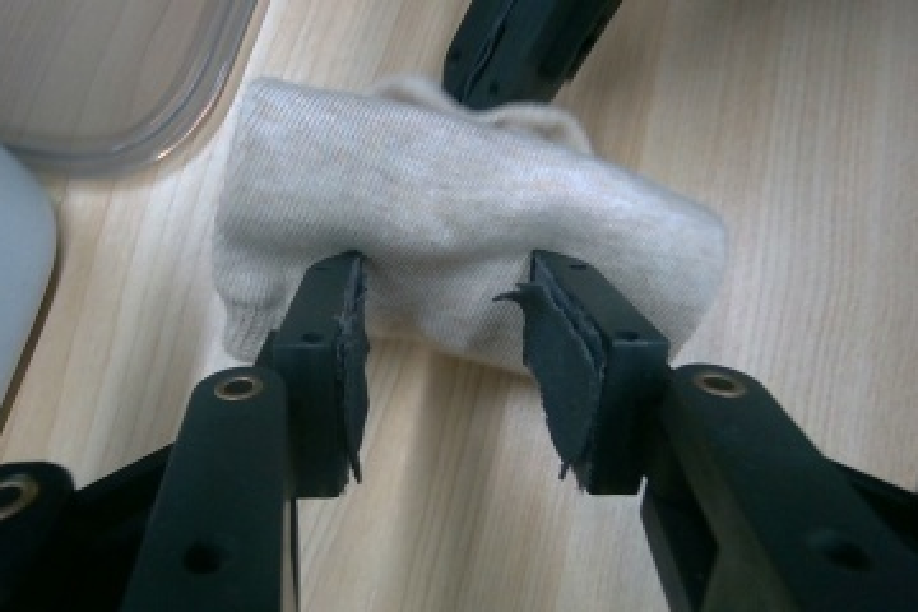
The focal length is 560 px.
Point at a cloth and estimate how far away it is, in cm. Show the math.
Position in the image: (401, 177)
Endpoints: (218, 212), (725, 236)
Size in the image = √((725 − 218)² + (236 − 212)²) = 508 px
True size ≈ 8.8 cm
Distance from the camera = focal length × true size / size in the image = 560 × 8.8 / 508 = 9.7 cm
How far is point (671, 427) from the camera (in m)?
0.07
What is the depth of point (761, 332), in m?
0.13
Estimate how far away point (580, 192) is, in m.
0.09
